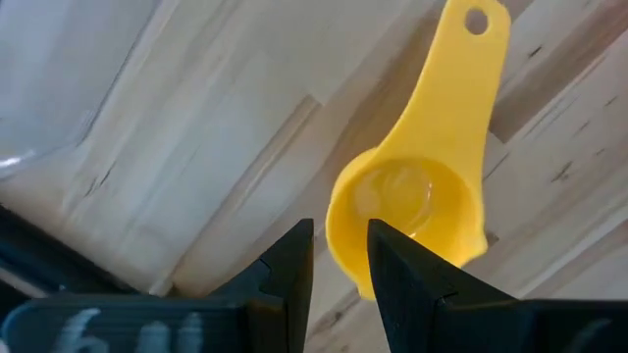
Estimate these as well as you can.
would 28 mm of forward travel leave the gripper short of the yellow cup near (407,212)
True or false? True.
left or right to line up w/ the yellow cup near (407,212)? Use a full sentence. Compared with the jaws, the yellow cup near (407,212) is off to the right.
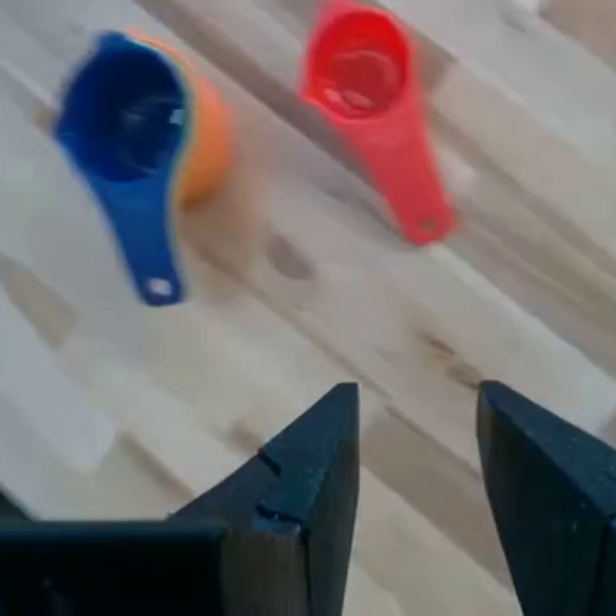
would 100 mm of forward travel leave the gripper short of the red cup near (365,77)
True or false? True.
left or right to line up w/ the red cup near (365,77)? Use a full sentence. Compared with the jaws, the red cup near (365,77) is off to the left.
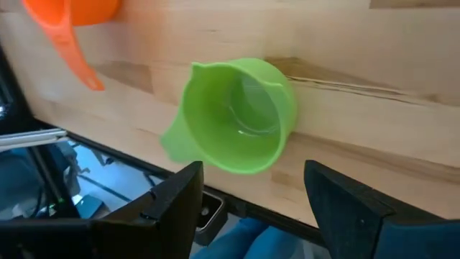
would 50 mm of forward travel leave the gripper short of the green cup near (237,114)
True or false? True.
